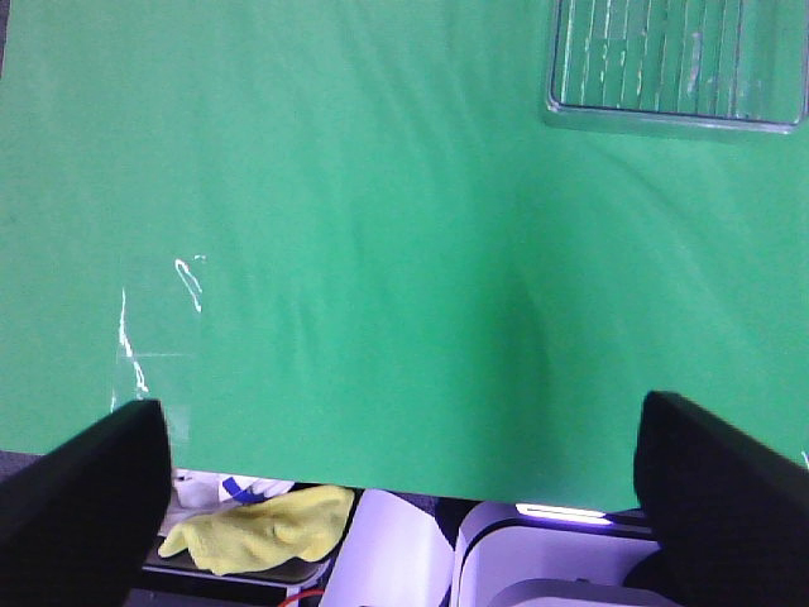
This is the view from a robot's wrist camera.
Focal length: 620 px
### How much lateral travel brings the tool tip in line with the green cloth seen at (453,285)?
That's 34 millimeters right.

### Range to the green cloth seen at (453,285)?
I'd estimate 371 millimeters.

